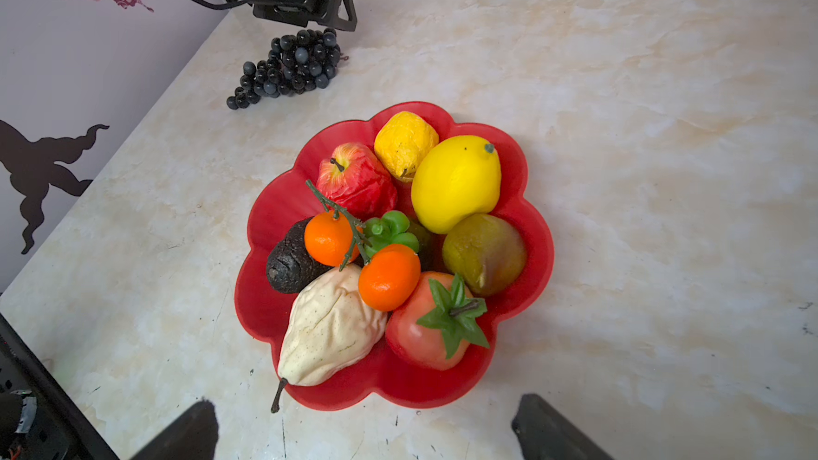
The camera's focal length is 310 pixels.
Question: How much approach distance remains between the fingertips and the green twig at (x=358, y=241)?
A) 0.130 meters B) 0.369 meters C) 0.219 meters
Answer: A

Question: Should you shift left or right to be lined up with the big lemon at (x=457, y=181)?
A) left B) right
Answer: B

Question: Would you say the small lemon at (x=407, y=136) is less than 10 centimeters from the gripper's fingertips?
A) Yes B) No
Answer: B

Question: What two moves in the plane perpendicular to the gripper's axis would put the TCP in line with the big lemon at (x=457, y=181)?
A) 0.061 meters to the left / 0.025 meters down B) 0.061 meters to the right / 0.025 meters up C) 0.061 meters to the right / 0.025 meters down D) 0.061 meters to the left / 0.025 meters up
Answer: B

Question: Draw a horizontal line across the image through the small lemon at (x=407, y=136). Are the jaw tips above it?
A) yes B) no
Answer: B

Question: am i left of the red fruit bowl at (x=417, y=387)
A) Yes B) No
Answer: A

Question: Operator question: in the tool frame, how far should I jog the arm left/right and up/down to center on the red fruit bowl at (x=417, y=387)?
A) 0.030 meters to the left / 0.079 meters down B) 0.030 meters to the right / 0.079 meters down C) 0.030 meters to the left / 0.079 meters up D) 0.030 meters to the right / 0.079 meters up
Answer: B

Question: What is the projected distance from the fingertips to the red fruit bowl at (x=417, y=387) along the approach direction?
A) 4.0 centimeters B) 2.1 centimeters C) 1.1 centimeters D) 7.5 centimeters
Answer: D

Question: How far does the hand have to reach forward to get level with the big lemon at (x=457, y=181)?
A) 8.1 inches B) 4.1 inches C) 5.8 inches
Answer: C

